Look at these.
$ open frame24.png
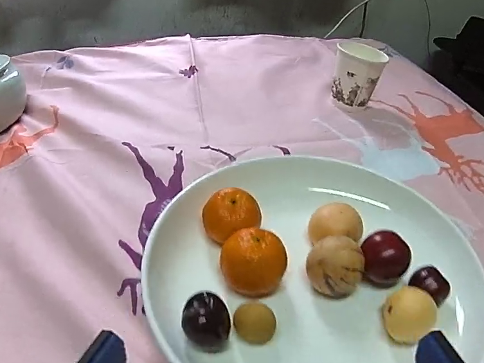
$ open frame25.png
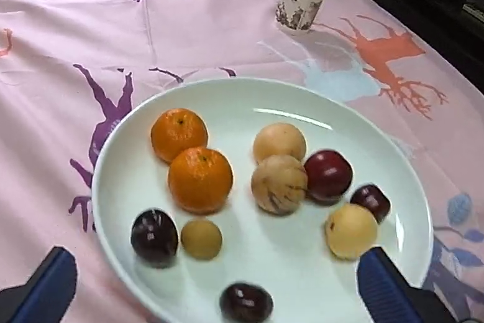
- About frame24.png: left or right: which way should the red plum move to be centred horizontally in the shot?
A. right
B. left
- B. left
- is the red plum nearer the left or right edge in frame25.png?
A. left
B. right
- B. right
